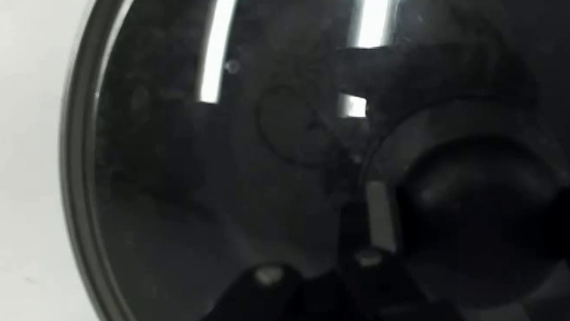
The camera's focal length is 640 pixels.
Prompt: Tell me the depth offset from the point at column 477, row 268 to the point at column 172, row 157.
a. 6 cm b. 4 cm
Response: a

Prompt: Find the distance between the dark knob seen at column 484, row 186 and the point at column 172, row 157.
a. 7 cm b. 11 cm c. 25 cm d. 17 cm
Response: b

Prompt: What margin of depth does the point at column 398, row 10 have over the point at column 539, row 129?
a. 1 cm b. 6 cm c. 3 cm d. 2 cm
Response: c

